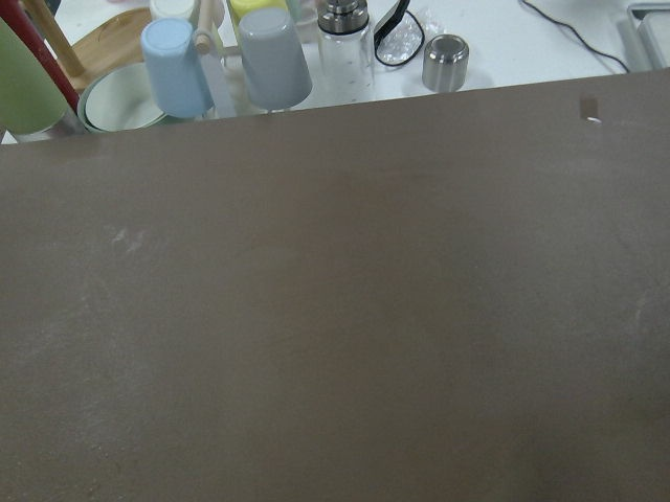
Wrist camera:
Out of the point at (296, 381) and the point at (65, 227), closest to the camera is the point at (296, 381).
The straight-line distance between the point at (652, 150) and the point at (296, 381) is 365 millimeters.
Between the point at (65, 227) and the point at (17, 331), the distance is 99 millimeters.
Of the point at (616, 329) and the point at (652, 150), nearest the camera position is the point at (616, 329).
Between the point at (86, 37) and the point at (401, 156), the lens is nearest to the point at (401, 156).
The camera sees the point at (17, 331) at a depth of 382 millimeters.
